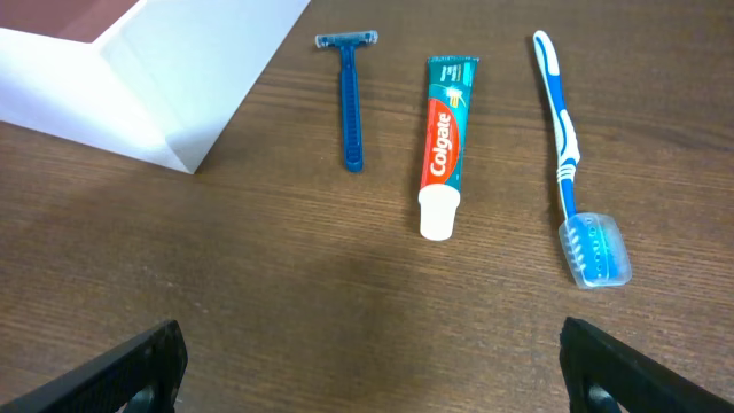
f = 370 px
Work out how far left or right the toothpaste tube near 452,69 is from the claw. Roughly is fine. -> Right 6 cm.
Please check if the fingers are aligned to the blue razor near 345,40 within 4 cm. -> No.
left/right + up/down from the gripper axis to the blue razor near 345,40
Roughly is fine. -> Left 2 cm / up 7 cm.
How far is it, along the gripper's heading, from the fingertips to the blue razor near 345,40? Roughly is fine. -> 23 cm.
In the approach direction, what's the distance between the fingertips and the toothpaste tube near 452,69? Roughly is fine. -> 19 cm.
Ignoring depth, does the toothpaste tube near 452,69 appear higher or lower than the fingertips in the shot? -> Higher.
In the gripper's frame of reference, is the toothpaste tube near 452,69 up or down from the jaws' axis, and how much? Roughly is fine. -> Up 5 cm.
